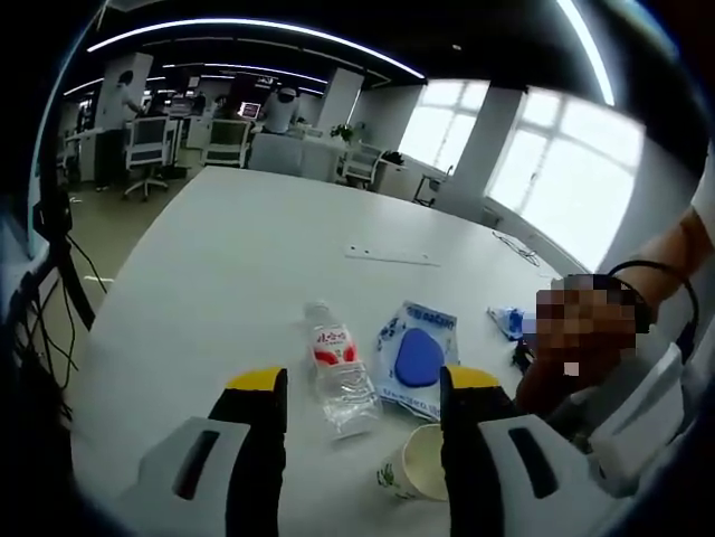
If a ripple spread out evenly in all directions from the camera, which object would it pass second, the pale paper cup or the flat blue-and-white plastic packet seen at x=416, y=356?
the flat blue-and-white plastic packet
If the photo were rotated 90 degrees clockwise, which would be further right: the flat blue-and-white plastic packet seen at x=416, y=356 or the pale paper cup?
the flat blue-and-white plastic packet
If the pale paper cup and the flat blue-and-white plastic packet seen at x=416, y=356 were lined up directly in front of the lens without changing how far each is from it, which would stay fully visible, the pale paper cup or the flat blue-and-white plastic packet seen at x=416, y=356?
the pale paper cup
